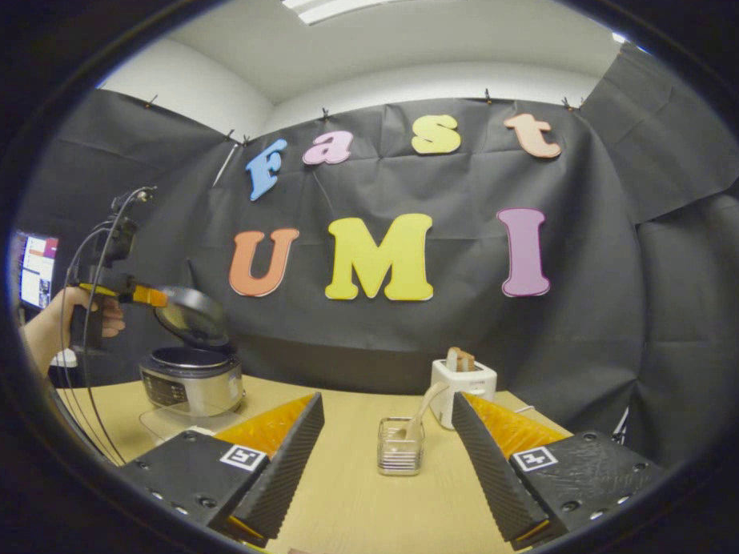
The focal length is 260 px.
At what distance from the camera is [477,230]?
75.1 cm

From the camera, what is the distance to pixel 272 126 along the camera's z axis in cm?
145.1

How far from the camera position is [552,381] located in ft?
1.932

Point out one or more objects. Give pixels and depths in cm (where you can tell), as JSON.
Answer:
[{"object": "table", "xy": [357, 501]}, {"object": "chopstick holder", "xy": [399, 447], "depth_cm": 31.5}, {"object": "rice cooker", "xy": [190, 381], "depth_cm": 39.1}, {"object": "toaster", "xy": [465, 385], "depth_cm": 46.6}, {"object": "wooden spoon", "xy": [425, 403]}, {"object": "lit screen", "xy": [38, 268]}]

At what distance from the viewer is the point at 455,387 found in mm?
472

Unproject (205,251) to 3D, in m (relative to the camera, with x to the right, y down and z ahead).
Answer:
(-0.779, -0.155, 1.076)

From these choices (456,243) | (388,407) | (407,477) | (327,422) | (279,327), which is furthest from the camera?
(279,327)

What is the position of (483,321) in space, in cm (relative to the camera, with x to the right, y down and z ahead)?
(32.8, 13.9, 69.6)

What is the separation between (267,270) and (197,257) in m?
0.453

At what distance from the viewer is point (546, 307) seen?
644 mm

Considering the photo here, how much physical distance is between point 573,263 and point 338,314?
0.764 m

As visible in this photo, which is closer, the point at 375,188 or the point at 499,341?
the point at 499,341

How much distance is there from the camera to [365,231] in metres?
0.872

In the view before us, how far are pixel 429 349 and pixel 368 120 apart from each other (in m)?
1.122

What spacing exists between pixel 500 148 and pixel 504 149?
0.018 metres

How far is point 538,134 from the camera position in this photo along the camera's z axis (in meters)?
0.718

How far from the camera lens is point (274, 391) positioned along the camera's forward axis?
2.430ft

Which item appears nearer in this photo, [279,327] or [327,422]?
[327,422]
